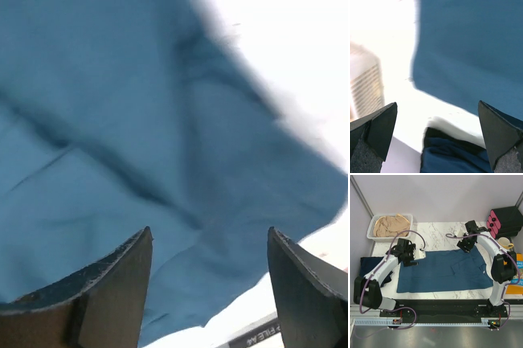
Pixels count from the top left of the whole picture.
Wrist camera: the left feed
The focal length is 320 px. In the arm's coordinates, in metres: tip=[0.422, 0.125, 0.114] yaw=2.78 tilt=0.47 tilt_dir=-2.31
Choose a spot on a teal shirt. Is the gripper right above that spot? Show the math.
Teal shirt: pixel (102, 136)
Where the gripper would land: (188, 172)
Offset right in the picture ~ -0.056 m
Offset up in the picture ~ 0.028 m
Picture right, in the arm's axes = (cos(yaw), sin(yaw)) = (cos(2.78), sin(2.78)) = (-0.935, 0.354)
Picture up, in the arm's axes = (-sin(yaw), cos(yaw)) = (-0.354, -0.935)
Move = offset right * picture right + offset up * picture up = -0.056 * (-0.935, 0.354) + 0.028 * (-0.354, -0.935) = (0.042, -0.046) m
Target = tip + move = (0.422, 0.125) + (0.042, -0.046) = (0.464, 0.079) m
Length of the move = sqrt(0.042**2 + (-0.046)**2) = 0.062 m
Lined up (within 0.02 m)? 0.062 >= 0.02, so no
